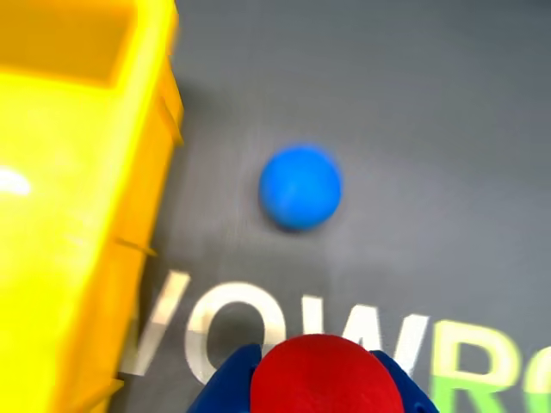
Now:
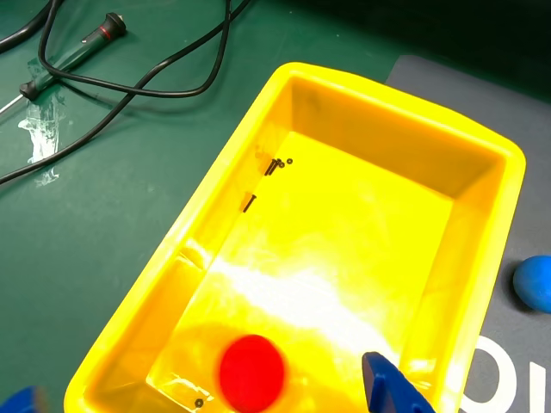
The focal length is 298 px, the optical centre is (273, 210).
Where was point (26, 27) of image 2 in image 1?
out of view
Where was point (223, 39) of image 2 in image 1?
out of view
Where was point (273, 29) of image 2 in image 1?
out of view
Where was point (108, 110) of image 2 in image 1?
out of view
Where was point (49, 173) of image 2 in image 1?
out of view
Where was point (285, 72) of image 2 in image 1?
out of view
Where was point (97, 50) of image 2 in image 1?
out of view
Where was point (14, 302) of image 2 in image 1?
out of view
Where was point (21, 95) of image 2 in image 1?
out of view
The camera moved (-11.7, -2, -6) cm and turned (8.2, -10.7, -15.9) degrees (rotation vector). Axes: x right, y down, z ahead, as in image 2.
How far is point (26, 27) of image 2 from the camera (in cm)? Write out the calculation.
Match in image 1: out of view, so can't triangulate
Depth ≈ 28.8 cm
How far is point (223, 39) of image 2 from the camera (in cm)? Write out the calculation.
Match in image 1: out of view, so can't triangulate
Depth ≈ 27.4 cm
